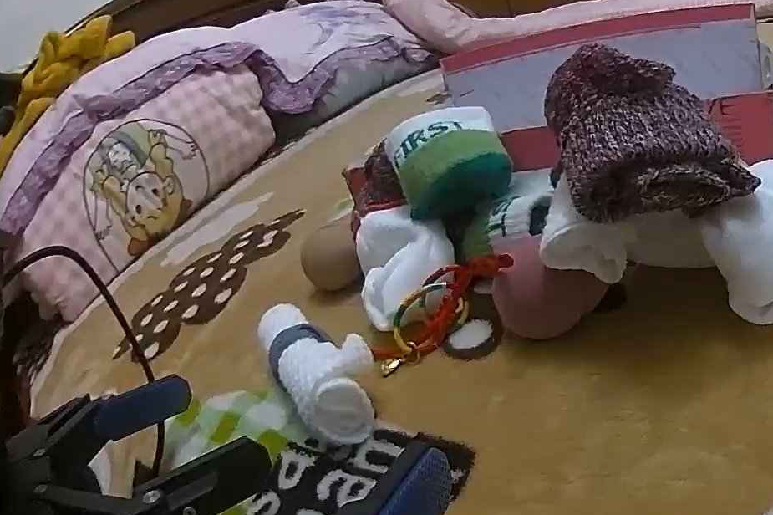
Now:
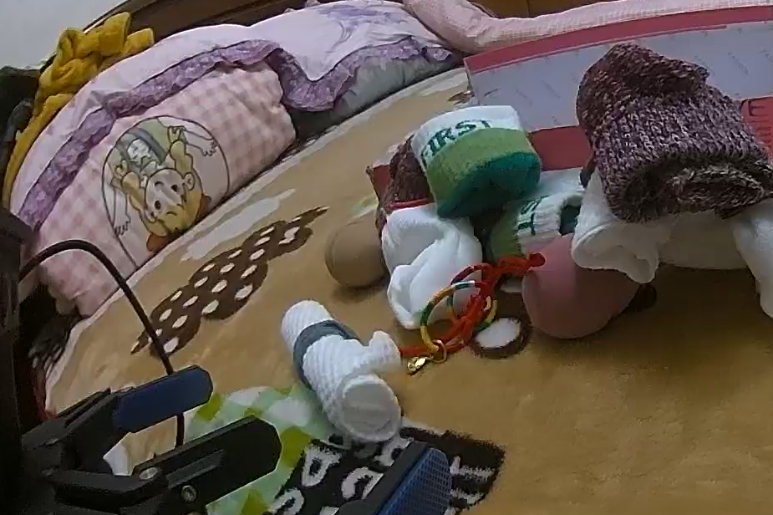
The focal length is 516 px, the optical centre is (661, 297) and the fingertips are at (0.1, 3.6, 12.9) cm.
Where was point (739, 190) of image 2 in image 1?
[705, 188]
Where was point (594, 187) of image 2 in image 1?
[563, 188]
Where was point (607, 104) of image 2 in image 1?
[574, 104]
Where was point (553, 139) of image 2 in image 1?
[526, 139]
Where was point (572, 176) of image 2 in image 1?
[543, 177]
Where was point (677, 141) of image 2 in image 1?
[642, 140]
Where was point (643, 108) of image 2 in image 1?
[608, 108]
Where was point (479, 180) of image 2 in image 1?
[451, 181]
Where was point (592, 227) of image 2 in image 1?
[559, 228]
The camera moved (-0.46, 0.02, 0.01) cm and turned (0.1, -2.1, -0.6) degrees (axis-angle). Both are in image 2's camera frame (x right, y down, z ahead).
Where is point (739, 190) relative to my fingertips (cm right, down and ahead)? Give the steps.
In image 1: (705, 188)
Lens distortion: too large to triangulate
Depth by eye ≈ 15.2 cm
Right of the camera = (x - centre x) × depth / focal length = (739 - 661) × 15.2 / 516 = 2.3 cm
Down from the camera = (y - centre y) × depth / focal length = (190 - 297) × 15.2 / 516 = -3.2 cm
From the fingertips = (right, down, depth) - fingertips = (2.3, -3.2, 15.2) - (0.1, 3.6, 12.9) = (2.2, -6.8, 2.3) cm
Between the fingers? no
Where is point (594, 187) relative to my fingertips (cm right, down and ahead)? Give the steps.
In image 1: (563, 188)
Lens distortion: too large to triangulate
Depth by eye ≈ 18.0 cm
Right of the camera = (x - centre x) × depth / focal length = (594 - 661) × 18.0 / 516 = -2.3 cm
Down from the camera = (y - centre y) × depth / focal length = (187 - 297) × 18.0 / 516 = -3.8 cm
From the fingertips = (right, down, depth) - fingertips = (-2.3, -3.8, 18.0) - (0.1, 3.6, 12.9) = (-2.4, -7.4, 5.1) cm
Between the fingers? no
